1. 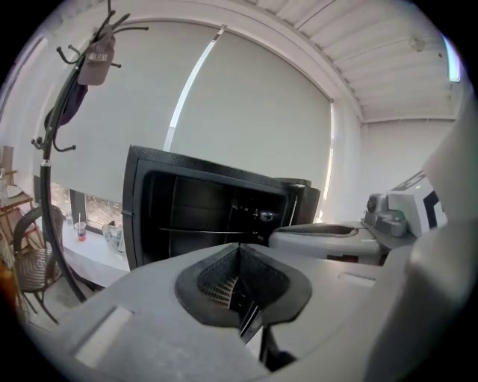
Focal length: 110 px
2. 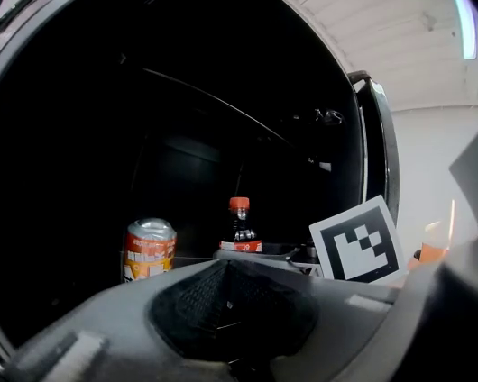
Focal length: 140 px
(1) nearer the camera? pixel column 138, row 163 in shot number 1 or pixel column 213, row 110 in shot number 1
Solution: Pixel column 138, row 163 in shot number 1.
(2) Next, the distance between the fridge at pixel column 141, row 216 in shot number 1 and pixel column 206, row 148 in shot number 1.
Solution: 63.7 centimetres.
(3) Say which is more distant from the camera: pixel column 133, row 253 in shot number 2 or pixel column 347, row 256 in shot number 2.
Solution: Pixel column 133, row 253 in shot number 2.
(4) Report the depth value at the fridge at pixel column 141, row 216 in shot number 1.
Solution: 16.3 centimetres.
